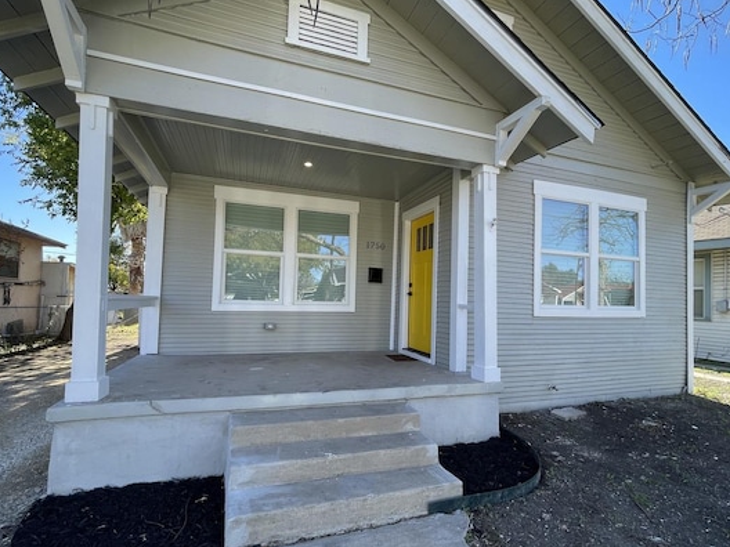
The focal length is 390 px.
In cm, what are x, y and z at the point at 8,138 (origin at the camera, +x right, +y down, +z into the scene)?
(-800, -302, 891)

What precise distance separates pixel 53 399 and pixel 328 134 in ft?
16.0

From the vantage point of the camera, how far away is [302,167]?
4.76 m

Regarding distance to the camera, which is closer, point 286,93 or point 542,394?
point 286,93

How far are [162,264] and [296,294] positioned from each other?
5.71 feet

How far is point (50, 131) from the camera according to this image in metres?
7.63

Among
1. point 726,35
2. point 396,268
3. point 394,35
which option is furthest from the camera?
point 396,268

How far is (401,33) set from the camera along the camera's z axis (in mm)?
3598

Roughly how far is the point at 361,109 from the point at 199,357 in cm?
348

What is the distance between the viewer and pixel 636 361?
542 centimetres

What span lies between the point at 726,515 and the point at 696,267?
29.4 ft

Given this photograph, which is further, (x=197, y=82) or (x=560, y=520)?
(x=197, y=82)

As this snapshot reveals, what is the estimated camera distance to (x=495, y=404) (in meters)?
3.64

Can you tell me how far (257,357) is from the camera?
4915 millimetres

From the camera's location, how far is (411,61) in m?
3.61

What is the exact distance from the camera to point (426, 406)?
341 centimetres

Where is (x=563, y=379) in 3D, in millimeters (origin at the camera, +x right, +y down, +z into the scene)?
(2545, 1360, 4935)

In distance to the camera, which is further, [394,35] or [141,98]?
[394,35]

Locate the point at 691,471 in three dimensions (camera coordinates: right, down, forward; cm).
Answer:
(276, 168, 322)

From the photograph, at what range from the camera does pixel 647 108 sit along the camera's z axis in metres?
5.27

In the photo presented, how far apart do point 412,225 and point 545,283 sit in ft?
6.43

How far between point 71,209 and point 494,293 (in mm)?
9393

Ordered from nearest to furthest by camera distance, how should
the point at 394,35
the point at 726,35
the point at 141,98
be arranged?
the point at 726,35, the point at 141,98, the point at 394,35
